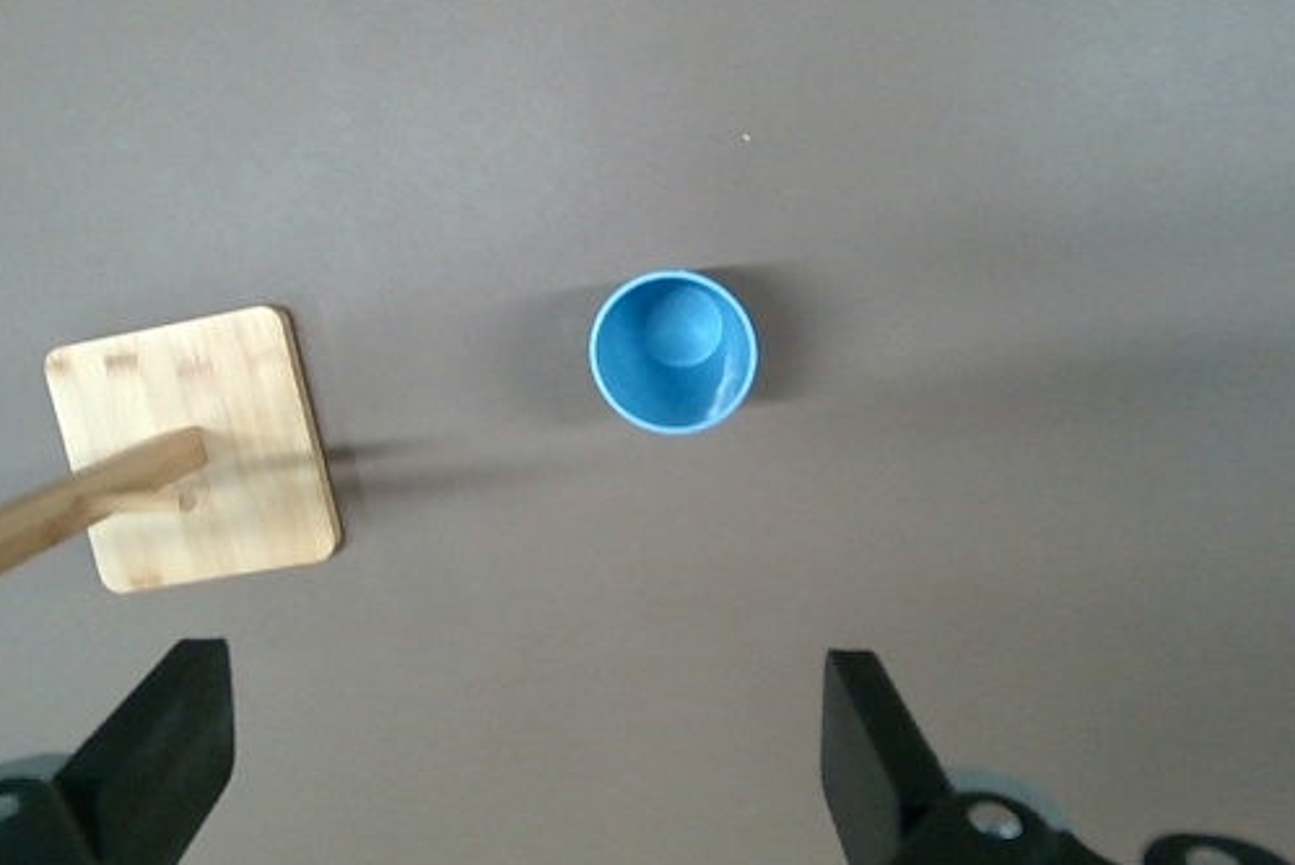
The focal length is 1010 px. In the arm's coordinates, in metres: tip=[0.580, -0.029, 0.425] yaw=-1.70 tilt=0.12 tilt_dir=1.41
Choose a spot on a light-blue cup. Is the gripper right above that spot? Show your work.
Light-blue cup: pixel (673, 341)
Where the gripper would land: (662, 372)
Error right in the image ≈ 0.007 m
Error up in the image ≈ 0.016 m
Image right, in the arm's axes = (cos(yaw), sin(yaw)) = (cos(-1.70), sin(-1.70)) = (-0.129, -0.992)
Image up, in the arm's axes = (-sin(yaw), cos(yaw)) = (0.992, -0.129)
Move = error right × image right + error up × image up = 0.007 × (-0.129, -0.992) + 0.016 × (0.992, -0.129) = (0.015, -0.009) m
Goal = tip + move = (0.580, -0.029) + (0.015, -0.009) = (0.595, -0.038) m
Distance to move = √(0.015² + (-0.009)²) = 0.017 m
Lined up (within 0.02 m)? 0.017 < 0.02, so yes
